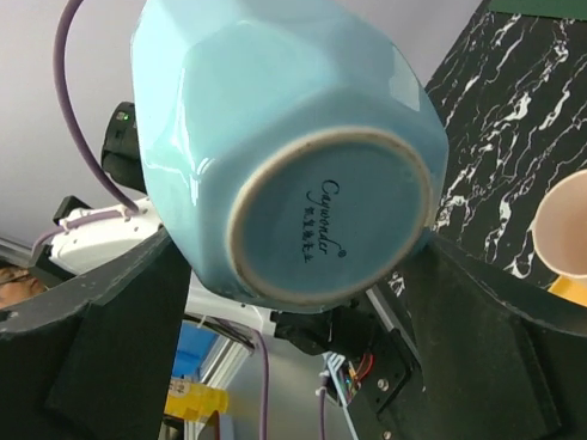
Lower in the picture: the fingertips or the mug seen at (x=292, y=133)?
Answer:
The fingertips.
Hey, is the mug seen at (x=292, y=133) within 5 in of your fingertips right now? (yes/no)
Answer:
Yes.
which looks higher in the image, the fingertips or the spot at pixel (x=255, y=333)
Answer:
The fingertips.
